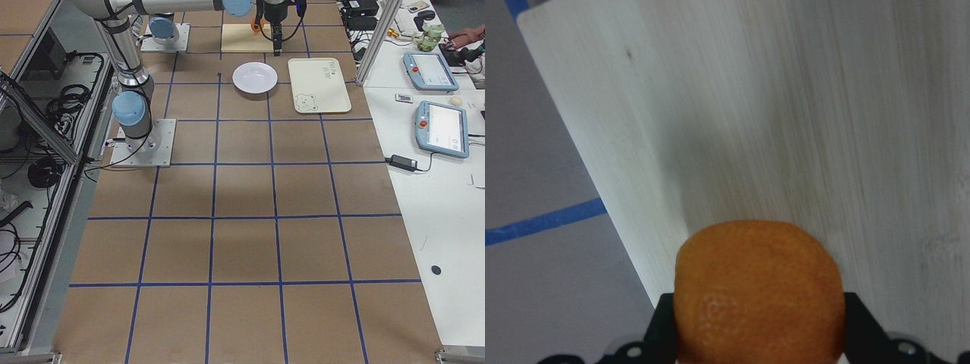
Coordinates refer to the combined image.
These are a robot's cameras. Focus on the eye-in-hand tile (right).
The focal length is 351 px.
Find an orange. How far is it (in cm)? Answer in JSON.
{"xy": [758, 288], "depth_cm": 12.4}
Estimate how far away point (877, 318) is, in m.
0.19
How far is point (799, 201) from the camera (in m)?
0.16
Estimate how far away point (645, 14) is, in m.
0.14
